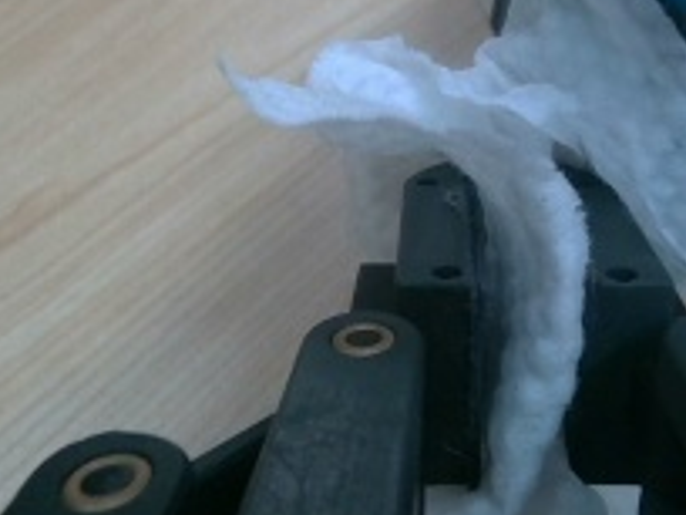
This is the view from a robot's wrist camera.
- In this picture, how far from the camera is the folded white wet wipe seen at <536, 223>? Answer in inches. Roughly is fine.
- 3 in
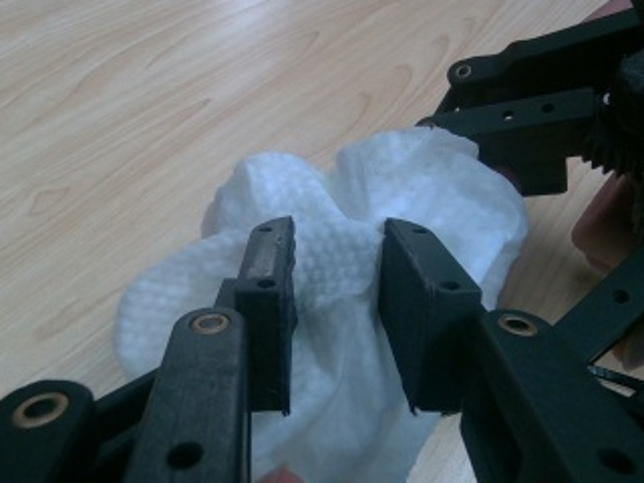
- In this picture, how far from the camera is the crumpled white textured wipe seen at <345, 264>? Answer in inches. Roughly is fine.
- 4 in
